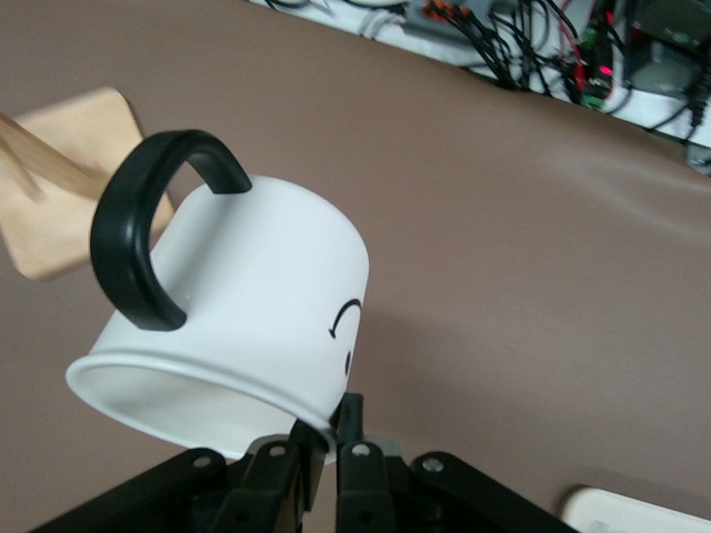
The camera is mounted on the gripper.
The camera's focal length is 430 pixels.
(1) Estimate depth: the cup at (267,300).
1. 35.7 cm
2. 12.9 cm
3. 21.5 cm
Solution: 2. 12.9 cm
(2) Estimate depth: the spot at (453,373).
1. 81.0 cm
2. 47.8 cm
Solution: 2. 47.8 cm
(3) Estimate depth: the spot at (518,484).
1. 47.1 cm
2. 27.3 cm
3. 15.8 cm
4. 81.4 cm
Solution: 1. 47.1 cm
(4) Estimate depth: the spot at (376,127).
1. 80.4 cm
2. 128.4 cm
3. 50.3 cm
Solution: 3. 50.3 cm
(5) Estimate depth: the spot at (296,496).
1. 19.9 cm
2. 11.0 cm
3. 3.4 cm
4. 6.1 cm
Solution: 2. 11.0 cm
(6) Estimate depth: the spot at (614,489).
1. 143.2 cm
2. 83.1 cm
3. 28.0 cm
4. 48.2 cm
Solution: 4. 48.2 cm
